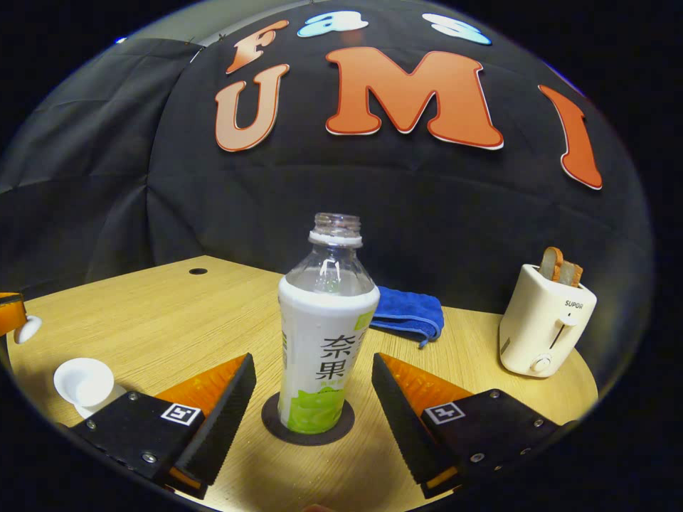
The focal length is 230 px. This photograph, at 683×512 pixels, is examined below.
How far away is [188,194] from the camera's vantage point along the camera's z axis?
56.1 centimetres

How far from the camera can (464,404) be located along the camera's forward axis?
0.066m

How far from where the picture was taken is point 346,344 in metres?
0.106

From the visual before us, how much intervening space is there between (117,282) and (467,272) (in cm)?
78.3

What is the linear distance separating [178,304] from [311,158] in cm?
41.7

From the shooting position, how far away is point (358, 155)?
0.386 metres

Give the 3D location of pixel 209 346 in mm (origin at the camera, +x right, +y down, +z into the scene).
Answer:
(-173, 139, 244)

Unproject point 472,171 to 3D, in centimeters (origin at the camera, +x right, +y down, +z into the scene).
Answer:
(23.0, -16.4, 32.0)

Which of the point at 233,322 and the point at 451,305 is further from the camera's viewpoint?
the point at 451,305

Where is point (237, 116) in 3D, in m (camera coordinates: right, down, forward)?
(-0.260, -0.430, 0.450)

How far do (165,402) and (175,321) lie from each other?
29.9 centimetres

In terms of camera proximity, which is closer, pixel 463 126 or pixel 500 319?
pixel 463 126

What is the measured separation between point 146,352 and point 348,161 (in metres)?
0.488

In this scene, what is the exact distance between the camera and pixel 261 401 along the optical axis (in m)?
0.174

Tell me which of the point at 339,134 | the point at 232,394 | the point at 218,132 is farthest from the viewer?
the point at 218,132

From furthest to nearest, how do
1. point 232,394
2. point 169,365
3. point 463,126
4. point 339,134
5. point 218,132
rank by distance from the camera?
point 218,132, point 339,134, point 463,126, point 169,365, point 232,394

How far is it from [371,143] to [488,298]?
40.5 cm

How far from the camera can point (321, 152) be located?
0.410 meters

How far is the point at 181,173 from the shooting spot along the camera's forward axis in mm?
543

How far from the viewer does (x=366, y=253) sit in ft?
1.460

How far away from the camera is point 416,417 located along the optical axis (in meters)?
0.071

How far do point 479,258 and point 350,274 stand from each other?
1.184 feet
